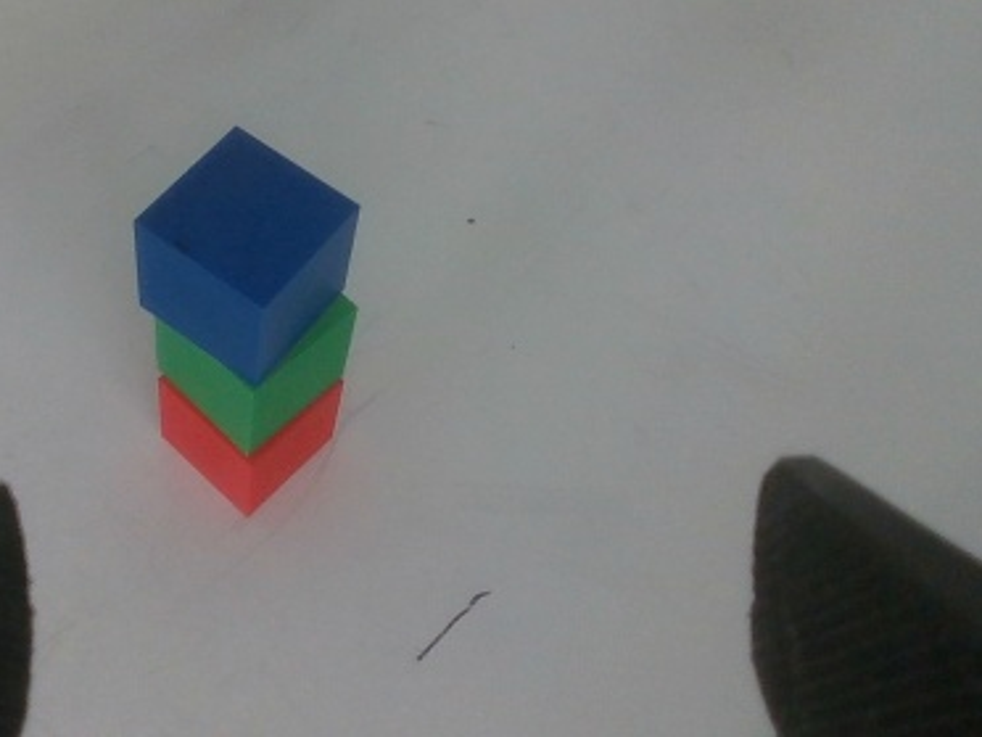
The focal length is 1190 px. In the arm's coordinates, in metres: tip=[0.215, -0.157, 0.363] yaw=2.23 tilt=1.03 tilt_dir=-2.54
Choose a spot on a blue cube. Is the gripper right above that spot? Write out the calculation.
Blue cube: at (244, 233)
Spot straight below the gripper: below the image
Error right in the image ≈ -0.024 m
Error up in the image ≈ 0.177 m
Image right, in the arm's axes = (cos(yaw), sin(yaw)) = (cos(2.23), sin(2.23)) = (-0.612, 0.790)
Image up, in the arm's axes = (-sin(yaw), cos(yaw)) = (-0.790, -0.612)
Move = error right · image right + error up · image up = -0.024 · (-0.612, 0.790) + 0.177 · (-0.790, -0.612) = (-0.125, -0.127) m
New position = tip + move = (0.215, -0.157) + (-0.125, -0.127) = (0.090, -0.284) m
Distance to move = √((-0.125)² + (-0.127)²) = 0.178 m
Lined up (within 0.02 m)? 0.178 ≥ 0.02, so no
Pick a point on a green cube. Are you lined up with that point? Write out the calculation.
Green cube: at (249, 408)
Spot straight below the gripper: below the image
Error right in the image ≈ -0.023 m
Error up in the image ≈ 0.157 m
Image right, in the arm's axes = (cos(yaw), sin(yaw)) = (cos(2.23), sin(2.23)) = (-0.612, 0.790)
Image up, in the arm's axes = (-sin(yaw), cos(yaw)) = (-0.790, -0.612)
Move = error right · image right + error up · image up = -0.023 · (-0.612, 0.790) + 0.157 · (-0.790, -0.612) = (-0.110, -0.114) m
New position = tip + move = (0.215, -0.157) + (-0.110, -0.114) = (0.105, -0.271) m
Distance to move = √((-0.110)² + (-0.114)²) = 0.158 m
Lined up (within 0.02 m)? 0.158 ≥ 0.02, so no
